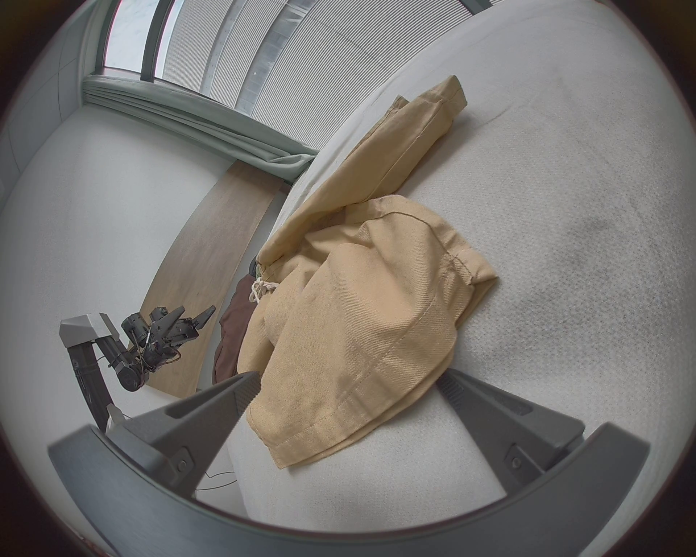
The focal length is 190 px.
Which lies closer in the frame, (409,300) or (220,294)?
(409,300)

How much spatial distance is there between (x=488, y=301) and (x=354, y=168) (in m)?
0.142

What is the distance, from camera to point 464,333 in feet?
0.233

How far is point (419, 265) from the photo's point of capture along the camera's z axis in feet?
0.289

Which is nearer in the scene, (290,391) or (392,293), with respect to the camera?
(392,293)

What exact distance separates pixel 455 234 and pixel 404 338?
0.057 metres

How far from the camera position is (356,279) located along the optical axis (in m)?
0.109

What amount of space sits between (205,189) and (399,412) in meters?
1.413

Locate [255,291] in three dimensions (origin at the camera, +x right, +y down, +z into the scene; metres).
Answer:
(-0.185, 0.024, 0.359)

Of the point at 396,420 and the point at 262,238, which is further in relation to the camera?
the point at 262,238

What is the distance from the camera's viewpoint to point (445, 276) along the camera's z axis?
0.081m

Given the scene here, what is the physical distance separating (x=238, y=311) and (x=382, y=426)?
0.510 meters

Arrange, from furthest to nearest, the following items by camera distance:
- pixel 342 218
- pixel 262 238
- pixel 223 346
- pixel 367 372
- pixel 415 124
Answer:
1. pixel 262 238
2. pixel 223 346
3. pixel 342 218
4. pixel 415 124
5. pixel 367 372

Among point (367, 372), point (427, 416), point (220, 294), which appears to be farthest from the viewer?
point (220, 294)

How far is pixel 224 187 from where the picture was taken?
1000 millimetres

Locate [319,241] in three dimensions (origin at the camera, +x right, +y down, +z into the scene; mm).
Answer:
(-30, -41, 203)

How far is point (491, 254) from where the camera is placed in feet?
0.234

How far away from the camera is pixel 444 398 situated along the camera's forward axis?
2.71 inches

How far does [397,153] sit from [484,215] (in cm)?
8.9

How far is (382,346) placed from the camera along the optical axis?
83mm

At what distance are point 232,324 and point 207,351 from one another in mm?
516

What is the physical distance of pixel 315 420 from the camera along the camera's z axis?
10.7 cm

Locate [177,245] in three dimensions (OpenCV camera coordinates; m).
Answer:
(-0.901, -0.178, 0.781)
